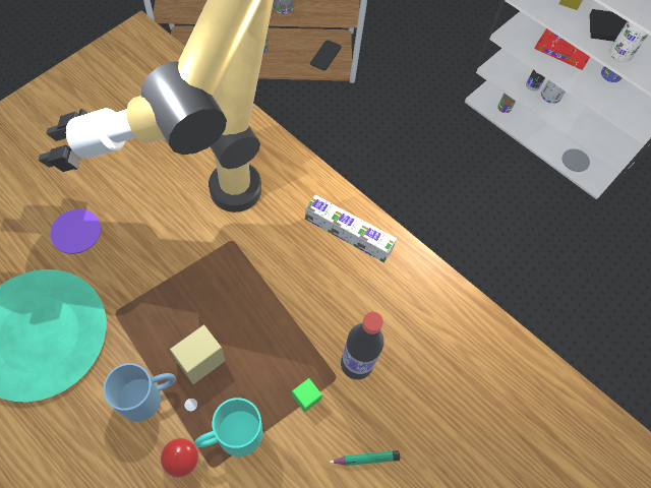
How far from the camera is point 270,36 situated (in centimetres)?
255.7

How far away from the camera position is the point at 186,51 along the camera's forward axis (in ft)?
2.620

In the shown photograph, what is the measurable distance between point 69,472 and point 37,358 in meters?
0.217

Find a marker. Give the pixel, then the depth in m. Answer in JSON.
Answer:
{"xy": [368, 458], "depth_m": 1.067}

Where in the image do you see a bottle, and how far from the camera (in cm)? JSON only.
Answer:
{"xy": [363, 347], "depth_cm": 100.2}

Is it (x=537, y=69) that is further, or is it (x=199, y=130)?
(x=537, y=69)

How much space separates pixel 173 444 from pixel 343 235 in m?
0.508

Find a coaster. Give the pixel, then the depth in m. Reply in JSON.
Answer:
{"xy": [75, 231], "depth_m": 1.237}

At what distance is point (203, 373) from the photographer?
1.108m

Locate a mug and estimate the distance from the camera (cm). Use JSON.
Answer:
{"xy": [234, 428], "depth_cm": 108.3}

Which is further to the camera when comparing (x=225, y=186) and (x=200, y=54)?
(x=225, y=186)

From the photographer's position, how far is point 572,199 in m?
2.296

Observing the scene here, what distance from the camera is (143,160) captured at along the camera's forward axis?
132.8 centimetres

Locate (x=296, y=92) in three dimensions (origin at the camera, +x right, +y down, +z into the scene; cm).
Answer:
(-11.5, -59.7, 244.8)

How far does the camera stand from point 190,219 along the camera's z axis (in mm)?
1270

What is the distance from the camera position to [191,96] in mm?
777

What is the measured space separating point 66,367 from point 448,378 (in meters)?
0.695

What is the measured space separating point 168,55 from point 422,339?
34.77 inches

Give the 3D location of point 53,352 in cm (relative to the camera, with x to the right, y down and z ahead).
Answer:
(-50.2, 20.0, 112.3)

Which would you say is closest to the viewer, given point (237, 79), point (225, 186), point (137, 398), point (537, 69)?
point (237, 79)

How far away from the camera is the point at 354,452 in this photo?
3.559 feet
